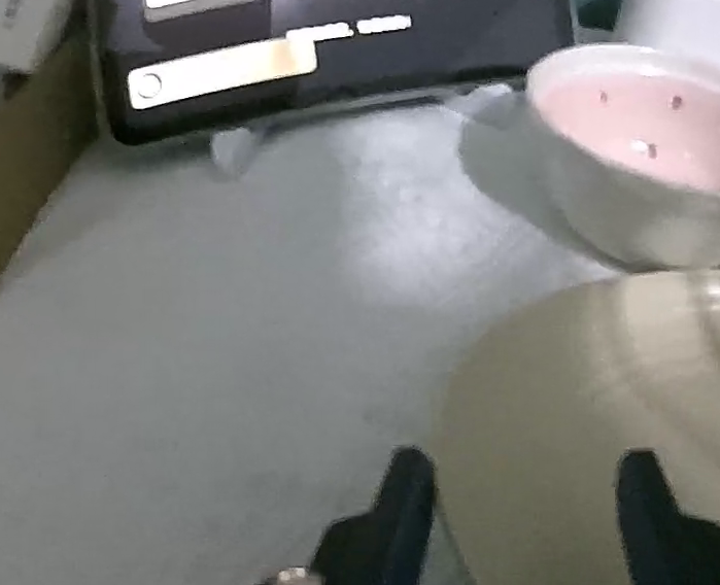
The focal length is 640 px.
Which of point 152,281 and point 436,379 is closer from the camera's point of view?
point 436,379

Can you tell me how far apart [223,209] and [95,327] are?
76 millimetres

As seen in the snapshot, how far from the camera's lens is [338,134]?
302mm

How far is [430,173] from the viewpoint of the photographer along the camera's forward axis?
0.276 metres

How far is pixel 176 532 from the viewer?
6.56 inches

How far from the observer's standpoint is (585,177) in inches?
7.61

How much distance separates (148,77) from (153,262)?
0.301 feet

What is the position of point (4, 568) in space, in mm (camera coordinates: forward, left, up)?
(159, 115, -80)

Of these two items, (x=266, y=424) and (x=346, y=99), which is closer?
(x=266, y=424)

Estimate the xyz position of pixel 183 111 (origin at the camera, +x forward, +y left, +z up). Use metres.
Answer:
(0.282, 0.086, 0.083)

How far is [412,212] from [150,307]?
111 mm

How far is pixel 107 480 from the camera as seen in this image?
7.07 inches

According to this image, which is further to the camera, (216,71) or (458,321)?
(216,71)

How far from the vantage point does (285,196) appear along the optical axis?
0.271 meters

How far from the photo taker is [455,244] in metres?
0.242

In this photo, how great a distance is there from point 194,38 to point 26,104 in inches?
3.31

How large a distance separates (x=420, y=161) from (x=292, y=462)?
0.157m

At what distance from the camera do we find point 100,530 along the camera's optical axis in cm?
16.8

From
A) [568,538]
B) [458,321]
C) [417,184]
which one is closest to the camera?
[568,538]

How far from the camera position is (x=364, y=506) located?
0.169m

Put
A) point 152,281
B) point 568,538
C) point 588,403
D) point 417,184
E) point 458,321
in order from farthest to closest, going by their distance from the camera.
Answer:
point 417,184 > point 152,281 > point 458,321 > point 588,403 > point 568,538

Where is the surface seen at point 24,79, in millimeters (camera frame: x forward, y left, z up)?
(236, 151, 89)

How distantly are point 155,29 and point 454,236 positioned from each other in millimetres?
172
